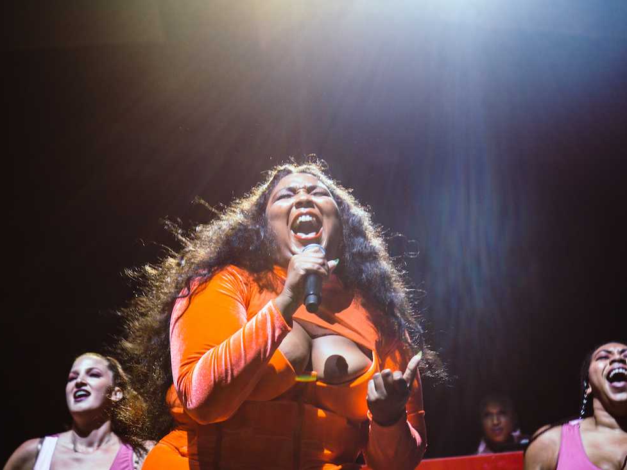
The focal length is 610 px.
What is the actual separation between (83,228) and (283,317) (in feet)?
6.52

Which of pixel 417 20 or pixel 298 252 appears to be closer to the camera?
pixel 298 252

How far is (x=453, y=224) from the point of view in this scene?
11.1 ft

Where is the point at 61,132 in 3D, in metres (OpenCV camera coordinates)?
(-1.21, -0.50, 2.95)

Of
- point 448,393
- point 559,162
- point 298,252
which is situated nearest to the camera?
point 298,252

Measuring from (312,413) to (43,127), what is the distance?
2.09 metres

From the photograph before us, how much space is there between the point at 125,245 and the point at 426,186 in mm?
1612

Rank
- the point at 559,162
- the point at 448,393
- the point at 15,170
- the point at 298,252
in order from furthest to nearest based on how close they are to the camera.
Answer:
1. the point at 448,393
2. the point at 559,162
3. the point at 15,170
4. the point at 298,252

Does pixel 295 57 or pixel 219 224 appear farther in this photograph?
pixel 295 57

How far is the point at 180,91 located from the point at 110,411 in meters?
1.56

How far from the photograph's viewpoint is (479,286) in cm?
351

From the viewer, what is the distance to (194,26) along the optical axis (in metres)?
2.85

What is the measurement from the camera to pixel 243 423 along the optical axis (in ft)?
5.15

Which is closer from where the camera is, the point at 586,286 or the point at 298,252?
the point at 298,252

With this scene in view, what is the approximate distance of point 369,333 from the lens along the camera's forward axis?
71.7 inches

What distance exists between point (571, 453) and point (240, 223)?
5.13 ft

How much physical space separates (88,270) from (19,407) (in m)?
0.93

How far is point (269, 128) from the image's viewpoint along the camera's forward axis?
3.00 metres

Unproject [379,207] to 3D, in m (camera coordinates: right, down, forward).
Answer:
(0.34, -0.14, 3.12)

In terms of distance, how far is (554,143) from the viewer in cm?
341

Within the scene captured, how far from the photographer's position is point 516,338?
3779 mm

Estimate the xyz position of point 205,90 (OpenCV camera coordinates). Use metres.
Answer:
(-0.53, -0.71, 2.99)

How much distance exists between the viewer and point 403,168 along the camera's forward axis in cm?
324
